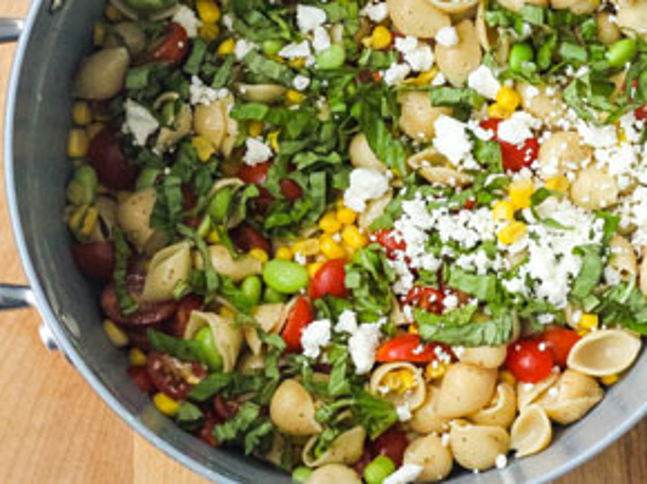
Camera-to-halved cherry tomato at (411, 349) range?
Options: 44cm | 70cm | 109cm
-> 70cm
The surface at (587, 257) is how far from the camera?
Options: 69cm | 18cm | 35cm
-> 69cm
Along the viewing direction, how far away is the pasta salad?
Options: 71cm | 124cm
-> 71cm
